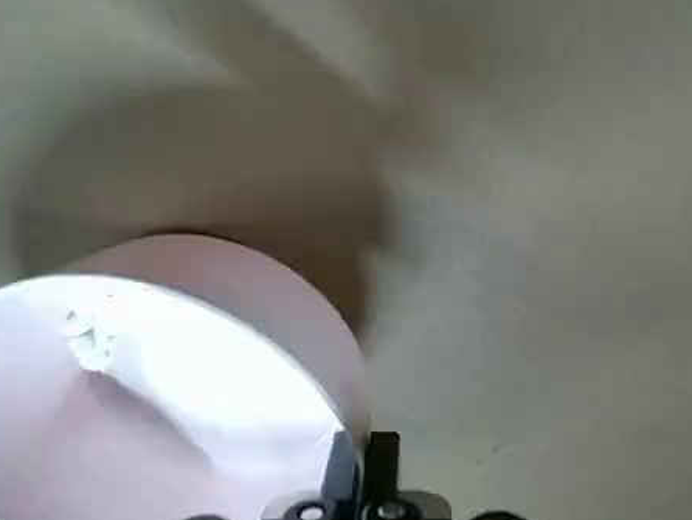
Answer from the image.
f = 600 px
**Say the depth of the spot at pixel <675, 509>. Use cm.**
26.5 cm

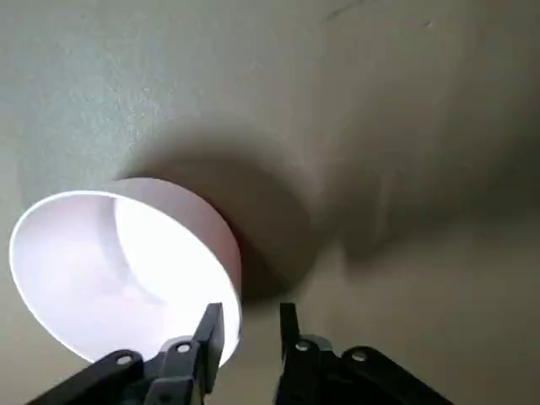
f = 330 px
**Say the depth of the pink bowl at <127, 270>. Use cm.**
20.5 cm

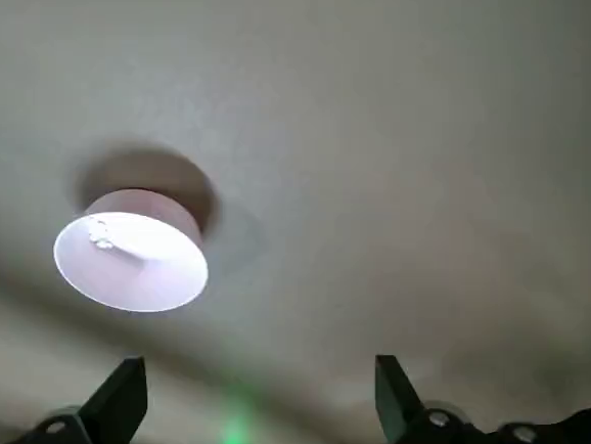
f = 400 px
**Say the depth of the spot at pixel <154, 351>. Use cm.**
49.2 cm

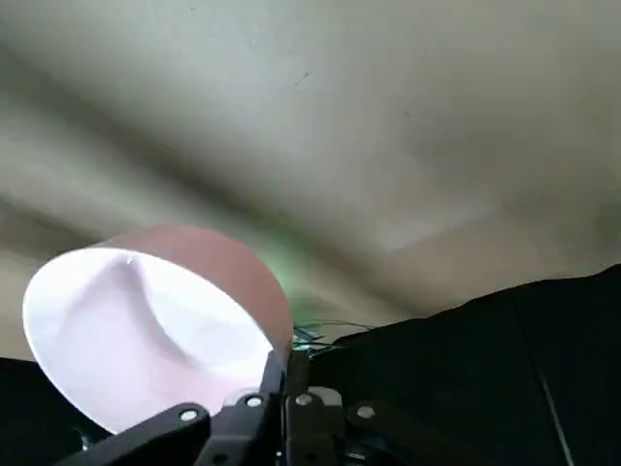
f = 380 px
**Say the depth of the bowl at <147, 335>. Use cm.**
20.0 cm

